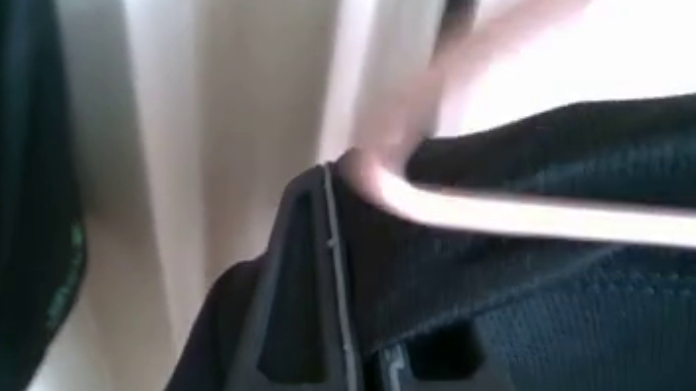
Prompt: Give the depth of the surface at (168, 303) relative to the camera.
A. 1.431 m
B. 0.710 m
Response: B

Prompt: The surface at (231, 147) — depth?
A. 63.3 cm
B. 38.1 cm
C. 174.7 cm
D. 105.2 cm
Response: A

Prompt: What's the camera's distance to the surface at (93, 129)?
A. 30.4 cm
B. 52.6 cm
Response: B

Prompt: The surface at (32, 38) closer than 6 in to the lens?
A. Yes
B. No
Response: B

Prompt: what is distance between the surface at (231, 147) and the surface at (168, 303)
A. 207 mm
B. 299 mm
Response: A

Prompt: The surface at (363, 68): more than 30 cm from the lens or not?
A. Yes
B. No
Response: A

